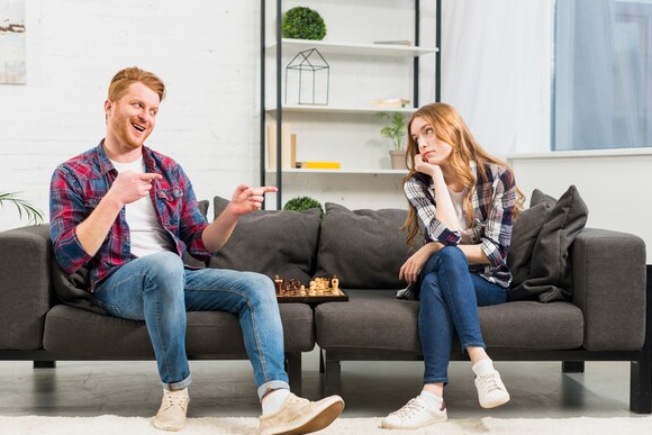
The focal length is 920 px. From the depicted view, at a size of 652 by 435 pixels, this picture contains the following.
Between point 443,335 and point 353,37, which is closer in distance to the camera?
point 443,335

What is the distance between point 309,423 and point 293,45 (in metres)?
3.03

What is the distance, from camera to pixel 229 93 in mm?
5170

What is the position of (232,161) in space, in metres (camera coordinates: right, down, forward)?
(-0.53, -0.32, 5.18)

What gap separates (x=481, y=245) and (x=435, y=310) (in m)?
0.31

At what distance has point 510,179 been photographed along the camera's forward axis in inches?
119

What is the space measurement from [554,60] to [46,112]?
8.96 ft

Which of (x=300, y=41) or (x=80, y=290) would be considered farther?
(x=300, y=41)

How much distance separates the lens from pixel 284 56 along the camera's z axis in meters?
5.31

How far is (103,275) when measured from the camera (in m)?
2.82

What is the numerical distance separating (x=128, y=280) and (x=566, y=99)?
2902 millimetres

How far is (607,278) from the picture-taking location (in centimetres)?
296

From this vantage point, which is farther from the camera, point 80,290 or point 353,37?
point 353,37

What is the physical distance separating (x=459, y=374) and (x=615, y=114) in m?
1.63

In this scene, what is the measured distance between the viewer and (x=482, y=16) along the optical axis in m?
5.07

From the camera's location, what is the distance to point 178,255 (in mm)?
2939

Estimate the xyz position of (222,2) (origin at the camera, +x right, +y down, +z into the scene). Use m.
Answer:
(-0.58, -1.20, 5.13)

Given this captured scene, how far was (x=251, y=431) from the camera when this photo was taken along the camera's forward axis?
8.72ft

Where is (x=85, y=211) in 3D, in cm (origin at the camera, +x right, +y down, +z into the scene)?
(-75, -2, 287)

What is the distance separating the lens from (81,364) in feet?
12.2

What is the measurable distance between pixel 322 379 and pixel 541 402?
828mm
